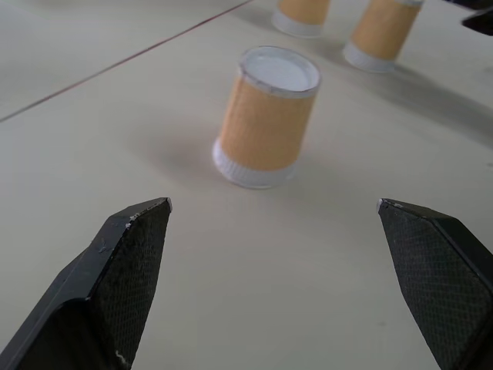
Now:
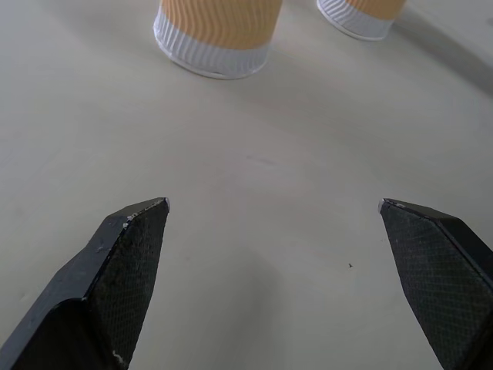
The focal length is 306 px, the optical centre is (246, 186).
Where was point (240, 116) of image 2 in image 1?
[285, 214]
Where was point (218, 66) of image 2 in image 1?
[263, 178]
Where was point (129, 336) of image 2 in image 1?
on the gripper
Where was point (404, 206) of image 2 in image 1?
on the gripper
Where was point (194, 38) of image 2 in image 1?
[245, 164]
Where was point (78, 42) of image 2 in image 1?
[162, 176]
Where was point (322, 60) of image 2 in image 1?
[338, 150]
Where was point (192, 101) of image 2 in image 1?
[248, 209]
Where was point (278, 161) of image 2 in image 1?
[318, 248]
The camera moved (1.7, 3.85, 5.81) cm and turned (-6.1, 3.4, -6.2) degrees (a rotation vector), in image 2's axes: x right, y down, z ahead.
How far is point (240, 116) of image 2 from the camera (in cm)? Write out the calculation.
Match in image 1: (285, 214)
Lens distortion: small
Without the rotation = (285, 214) rotated by (6.1, -3.4, 6.2) degrees = (265, 184)
Parallax in y = 184 - 116 = 68 px
Pixels from centre = 184 - 186 = -2 px
Depth = (focal length * move down - pixels from centre * move ahead) / parallax = (306 * 3.85 - (-2) * 5.81) / 68 = (1178.1 - (-11.62)) / 68 = 1189.72 / 68 = 17.5 cm
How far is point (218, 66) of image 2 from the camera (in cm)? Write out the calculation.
Match in image 1: (263, 178)
Lens distortion: small
Without the rotation = (263, 178) rotated by (6.1, -3.4, 6.2) degrees = (247, 146)
Parallax in y = 146 - 66 = 80 px
Pixels from centre = 146 - 186 = -40 px
Depth = (focal length * move down - pixels from centre * move ahead) / parallax = (306 * 3.85 - (-40) * 5.81) / 80 = (1178.1 - (-232.4)) / 80 = 1410.5 / 80 = 17.6 cm
